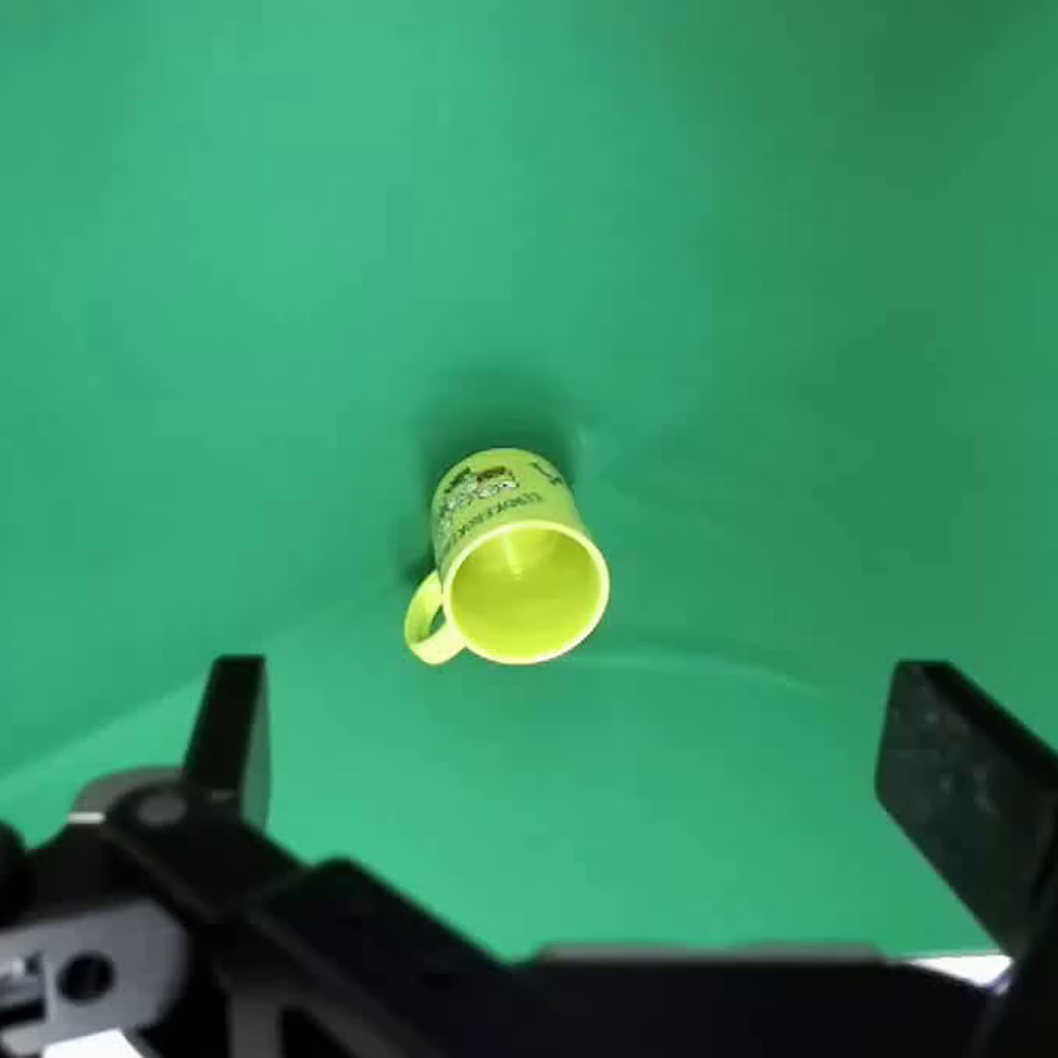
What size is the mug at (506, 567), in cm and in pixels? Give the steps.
Physical span: about 12.0 cm
Edges: (506, 448), (506, 663)
Span in the image = 663 - 448 = 215 px
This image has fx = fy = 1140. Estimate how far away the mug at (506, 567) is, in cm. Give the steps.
Depth = focal length * physical span / span in the image = 1140 * 12.0 / 215 = 63.6 cm
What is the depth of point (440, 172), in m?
0.581
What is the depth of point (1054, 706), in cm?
76.0
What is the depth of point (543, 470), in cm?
64.2
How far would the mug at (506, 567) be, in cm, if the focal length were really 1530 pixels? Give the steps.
Depth = focal length * physical span / span in the image = 1530 * 12.0 / 215 = 85.4 cm
